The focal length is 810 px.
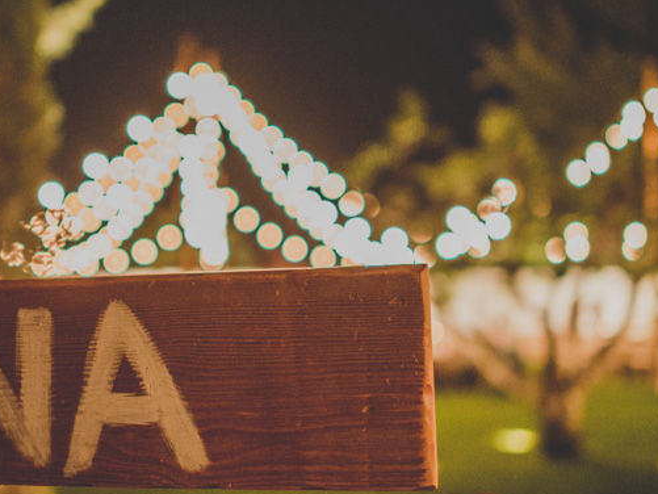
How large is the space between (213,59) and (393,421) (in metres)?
4.01

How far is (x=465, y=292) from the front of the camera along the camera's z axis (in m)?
12.4

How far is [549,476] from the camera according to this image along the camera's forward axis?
8.33m

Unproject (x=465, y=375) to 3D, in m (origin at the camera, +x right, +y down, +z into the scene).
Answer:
(2.62, 2.49, 16.26)

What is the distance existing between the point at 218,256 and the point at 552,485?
455 centimetres

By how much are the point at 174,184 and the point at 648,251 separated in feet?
18.5

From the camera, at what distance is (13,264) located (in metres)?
1.66

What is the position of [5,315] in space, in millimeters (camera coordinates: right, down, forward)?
(-507, 109, 1236)

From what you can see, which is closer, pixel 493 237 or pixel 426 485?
pixel 426 485

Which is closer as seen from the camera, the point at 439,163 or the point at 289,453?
the point at 289,453

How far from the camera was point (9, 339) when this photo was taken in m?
1.23

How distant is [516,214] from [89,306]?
8.54 meters

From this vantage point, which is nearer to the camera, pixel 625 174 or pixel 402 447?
pixel 402 447

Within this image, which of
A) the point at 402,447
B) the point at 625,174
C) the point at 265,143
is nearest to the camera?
the point at 402,447

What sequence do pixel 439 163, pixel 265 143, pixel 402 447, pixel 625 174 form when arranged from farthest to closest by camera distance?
pixel 439 163 > pixel 625 174 > pixel 265 143 > pixel 402 447

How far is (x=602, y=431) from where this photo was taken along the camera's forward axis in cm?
1116

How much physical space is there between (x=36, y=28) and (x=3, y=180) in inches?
32.1

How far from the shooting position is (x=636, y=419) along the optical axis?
39.8 ft

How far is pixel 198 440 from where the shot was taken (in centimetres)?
117

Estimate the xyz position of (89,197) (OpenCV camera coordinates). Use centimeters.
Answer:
(-131, -27, 434)

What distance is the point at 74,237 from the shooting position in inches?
66.6

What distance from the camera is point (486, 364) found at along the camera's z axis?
993 cm

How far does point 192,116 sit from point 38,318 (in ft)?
12.1
